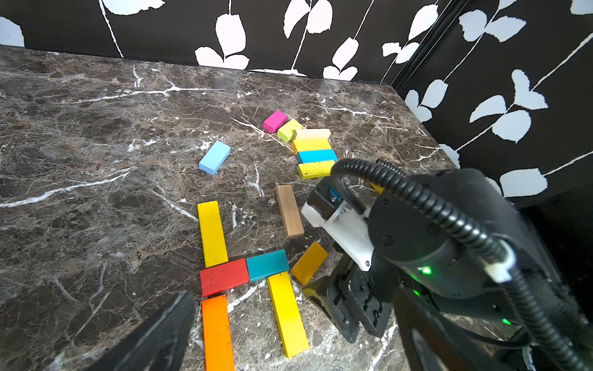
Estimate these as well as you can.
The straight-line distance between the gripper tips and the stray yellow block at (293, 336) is 218 mm.
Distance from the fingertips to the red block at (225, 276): 213 mm.
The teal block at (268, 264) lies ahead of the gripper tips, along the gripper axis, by 155 mm.
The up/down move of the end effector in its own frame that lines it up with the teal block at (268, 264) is 151 mm down.
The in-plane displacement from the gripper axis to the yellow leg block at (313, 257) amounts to 36 mm to the right and 162 mm down.
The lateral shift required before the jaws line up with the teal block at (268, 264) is 32 mm to the left.
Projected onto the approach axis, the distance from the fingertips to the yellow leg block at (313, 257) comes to 180 mm.
